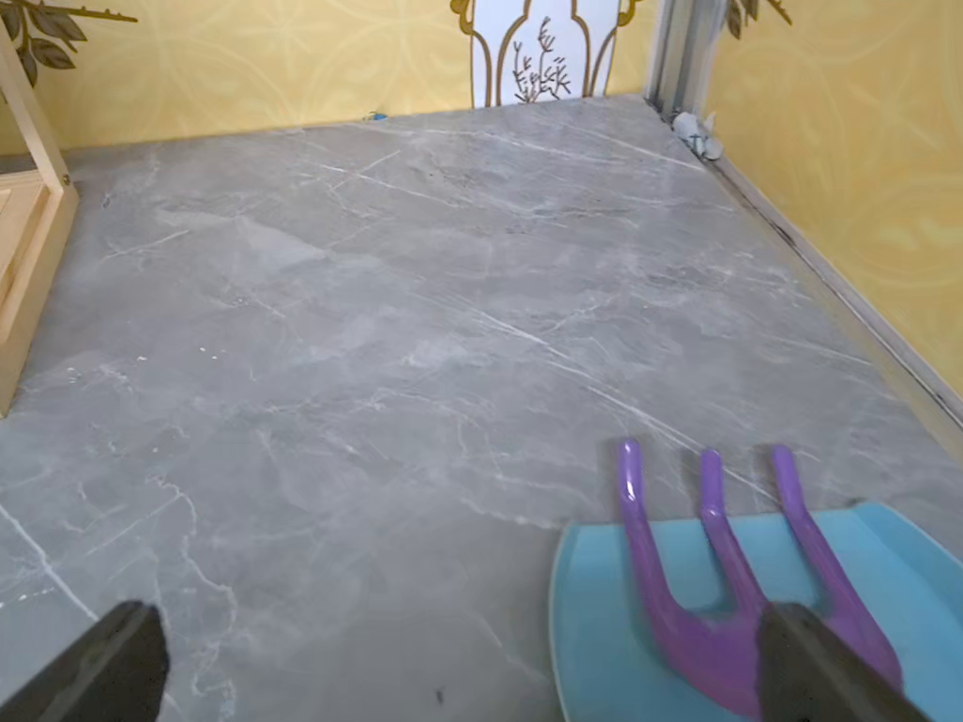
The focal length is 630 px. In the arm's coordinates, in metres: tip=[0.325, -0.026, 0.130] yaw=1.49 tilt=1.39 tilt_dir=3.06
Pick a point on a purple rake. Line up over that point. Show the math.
Purple rake: pixel (703, 650)
Where the gripper would land: below the image
Error right in the image: about 0.076 m
Error up in the image: about 0.046 m
Image right, in the arm's axes = (cos(yaw), sin(yaw)) = (cos(1.49), sin(1.49)) = (0.081, 0.997)
Image up, in the arm's axes = (-sin(yaw), cos(yaw)) = (-0.997, 0.081)
Move = error right * image right + error up * image up = 0.076 * (0.081, 0.997) + 0.046 * (-0.997, 0.081) = (-0.040, 0.079) m
Goal = tip + move = (0.325, -0.026) + (-0.040, 0.079) = (0.285, 0.053) m
Length of the move = sqrt((-0.040)^2 + 0.079^2) = 0.089 m
Lined up before the move (within 0.02 m)? 0.089 >= 0.02, so no
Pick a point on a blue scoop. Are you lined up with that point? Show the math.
Blue scoop: pixel (894, 586)
Where the gripper would land: below the image
Error right in the image: about 0.148 m
Error up in the image: about 0.068 m
Image right, in the arm's axes = (cos(yaw), sin(yaw)) = (cos(1.49), sin(1.49)) = (0.081, 0.997)
Image up, in the arm's axes = (-sin(yaw), cos(yaw)) = (-0.997, 0.081)
Move = error right * image right + error up * image up = 0.148 * (0.081, 0.997) + 0.068 * (-0.997, 0.081) = (-0.056, 0.153) m
Goal = tip + move = (0.325, -0.026) + (-0.056, 0.153) = (0.269, 0.127) m
Length of the move = sqrt((-0.056)^2 + 0.153^2) = 0.163 m
Lined up (within 0.02 m)? 0.163 >= 0.02, so no
